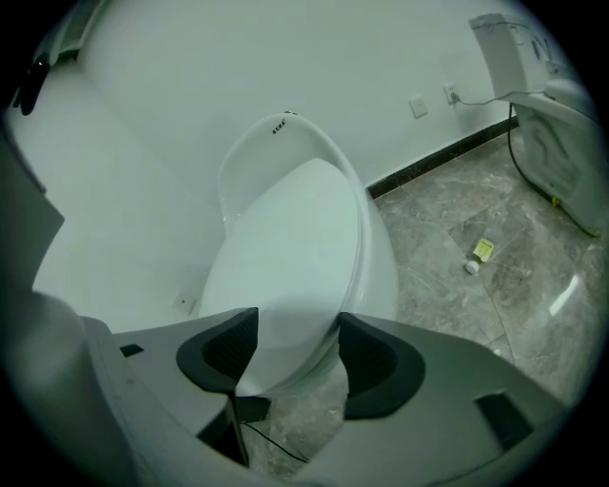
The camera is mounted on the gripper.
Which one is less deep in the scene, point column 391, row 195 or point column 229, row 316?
point column 229, row 316
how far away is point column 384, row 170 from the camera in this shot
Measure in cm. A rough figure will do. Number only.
62
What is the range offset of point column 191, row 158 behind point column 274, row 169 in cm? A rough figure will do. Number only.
22
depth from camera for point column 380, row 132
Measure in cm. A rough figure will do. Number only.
50
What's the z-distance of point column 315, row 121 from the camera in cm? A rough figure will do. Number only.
49
